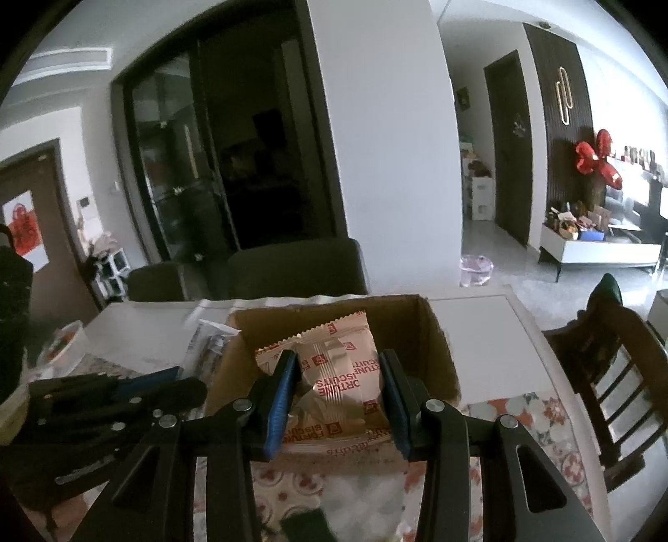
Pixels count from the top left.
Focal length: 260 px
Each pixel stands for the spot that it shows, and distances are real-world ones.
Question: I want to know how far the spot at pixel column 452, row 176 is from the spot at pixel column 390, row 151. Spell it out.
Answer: Thirty-two centimetres.

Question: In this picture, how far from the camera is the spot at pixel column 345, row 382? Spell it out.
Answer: Ten centimetres.

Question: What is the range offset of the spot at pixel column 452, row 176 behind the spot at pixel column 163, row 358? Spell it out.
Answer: Sixty-one centimetres.

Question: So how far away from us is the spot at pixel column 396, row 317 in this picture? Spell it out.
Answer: Twenty-nine centimetres.

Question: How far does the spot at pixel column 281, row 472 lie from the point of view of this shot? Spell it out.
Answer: Twenty-five centimetres.

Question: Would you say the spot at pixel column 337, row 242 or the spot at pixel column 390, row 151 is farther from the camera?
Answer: The spot at pixel column 390, row 151.

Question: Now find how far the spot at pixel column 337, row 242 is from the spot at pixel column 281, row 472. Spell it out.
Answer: Fifty centimetres.

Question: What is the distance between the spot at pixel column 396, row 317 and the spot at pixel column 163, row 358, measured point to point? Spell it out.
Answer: Fifty-one centimetres.

